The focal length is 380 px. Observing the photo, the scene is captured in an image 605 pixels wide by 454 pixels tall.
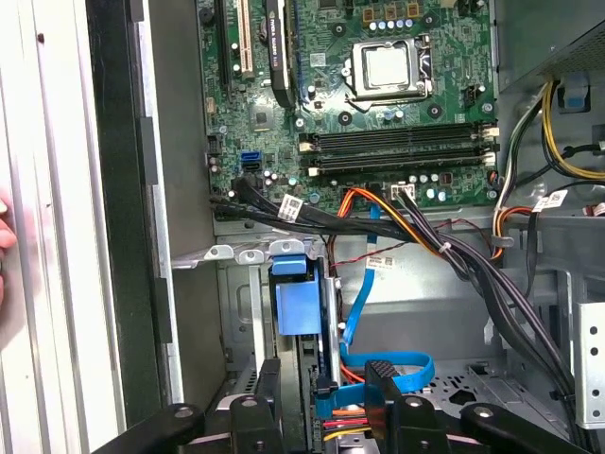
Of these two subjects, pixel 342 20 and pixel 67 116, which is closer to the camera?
pixel 342 20

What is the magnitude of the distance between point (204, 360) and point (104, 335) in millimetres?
145

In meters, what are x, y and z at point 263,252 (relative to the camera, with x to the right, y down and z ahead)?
(-0.019, 0.010, 0.188)

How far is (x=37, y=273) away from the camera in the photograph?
365mm

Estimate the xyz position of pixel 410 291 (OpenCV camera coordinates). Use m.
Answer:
(0.101, 0.054, 0.344)

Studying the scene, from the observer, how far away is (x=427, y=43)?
313mm

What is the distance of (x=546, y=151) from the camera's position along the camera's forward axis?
29.1 centimetres

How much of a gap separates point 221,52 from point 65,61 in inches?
6.43

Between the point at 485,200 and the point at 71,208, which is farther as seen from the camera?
the point at 71,208

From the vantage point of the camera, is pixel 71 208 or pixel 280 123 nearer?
pixel 280 123

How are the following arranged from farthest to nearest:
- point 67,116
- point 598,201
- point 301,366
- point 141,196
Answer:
point 67,116 > point 598,201 > point 301,366 > point 141,196

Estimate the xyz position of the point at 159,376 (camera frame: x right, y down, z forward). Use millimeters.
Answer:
(-68, 69, 178)

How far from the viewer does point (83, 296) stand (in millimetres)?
364

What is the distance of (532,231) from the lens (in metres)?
0.253

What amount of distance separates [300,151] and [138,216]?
0.541ft

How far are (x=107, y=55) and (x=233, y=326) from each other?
24.7cm

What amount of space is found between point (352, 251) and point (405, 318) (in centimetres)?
8.0

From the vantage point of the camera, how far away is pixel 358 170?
0.313 metres

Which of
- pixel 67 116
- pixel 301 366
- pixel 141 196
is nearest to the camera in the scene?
pixel 141 196

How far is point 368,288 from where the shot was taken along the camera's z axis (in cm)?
28.1

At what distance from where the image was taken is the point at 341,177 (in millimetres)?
321

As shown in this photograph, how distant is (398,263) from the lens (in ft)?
1.127

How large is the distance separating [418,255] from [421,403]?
244 millimetres
